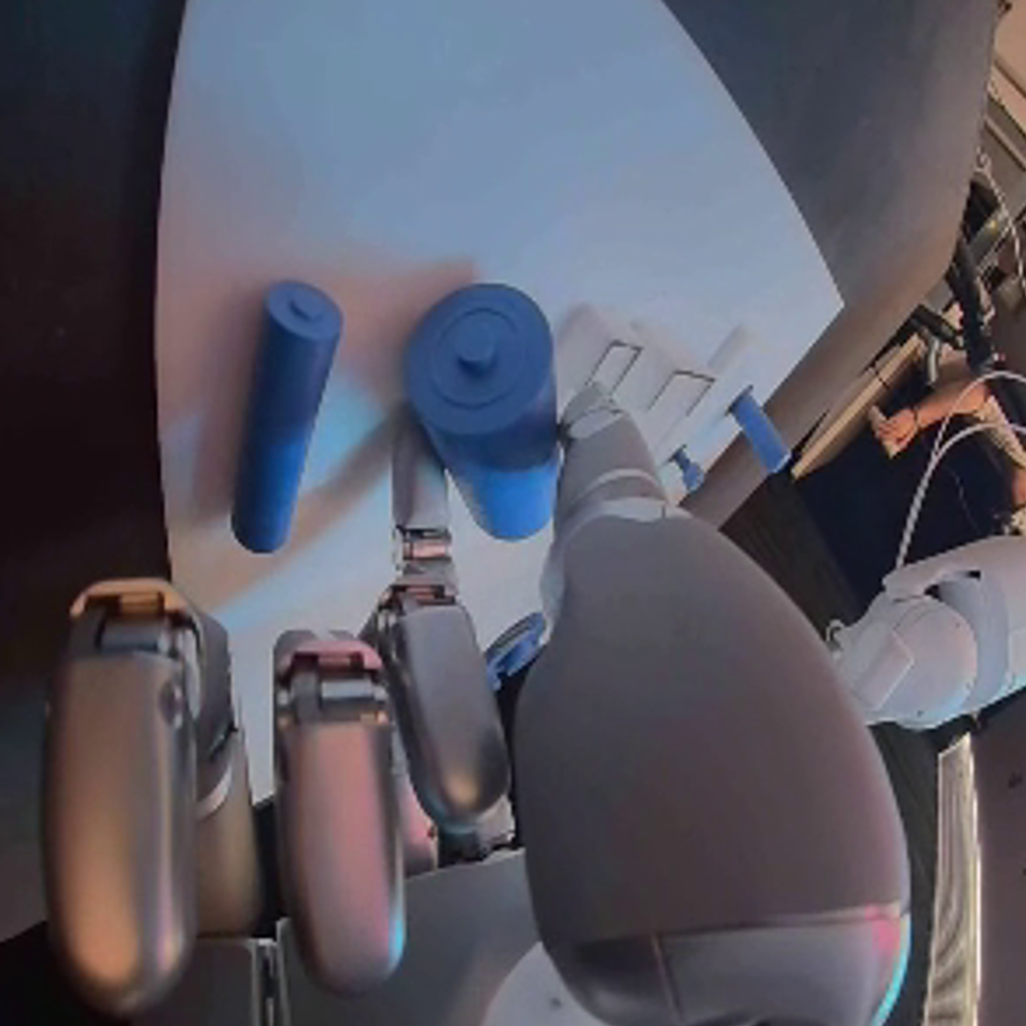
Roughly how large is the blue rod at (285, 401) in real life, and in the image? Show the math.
Real span ≈ 5.1 cm
Edges: (255, 552), (309, 284)
Apparent span = √((309 − 255)² + (552 − 284)²) = 273 px
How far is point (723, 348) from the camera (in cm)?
20.1
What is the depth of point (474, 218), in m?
0.087
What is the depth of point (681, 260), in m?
0.135
